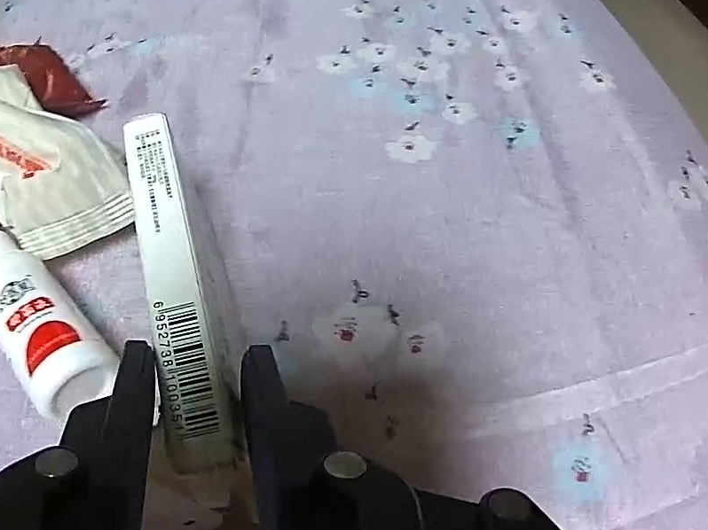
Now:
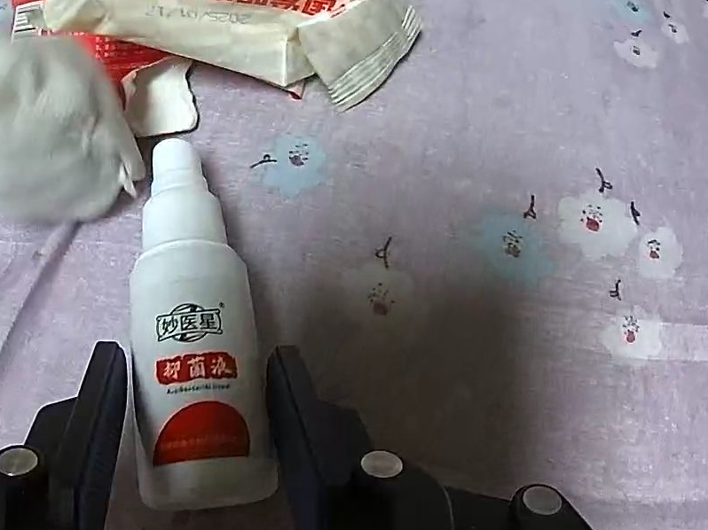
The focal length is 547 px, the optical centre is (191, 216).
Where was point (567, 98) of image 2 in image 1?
[328, 216]
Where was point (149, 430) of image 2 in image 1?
out of view
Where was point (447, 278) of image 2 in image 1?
hidden
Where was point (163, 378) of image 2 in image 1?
out of view
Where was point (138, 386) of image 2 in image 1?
out of view
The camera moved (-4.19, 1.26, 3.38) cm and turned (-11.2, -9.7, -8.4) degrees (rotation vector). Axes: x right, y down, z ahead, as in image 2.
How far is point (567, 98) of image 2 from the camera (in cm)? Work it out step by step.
Same point in image 1: (328, 216)
Lens distortion: too large to triangulate
Depth by eye ≈ 15.0 cm
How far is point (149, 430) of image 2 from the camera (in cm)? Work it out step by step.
Same point in image 1: out of view, so can't triangulate
Depth by eye ≈ 10.5 cm
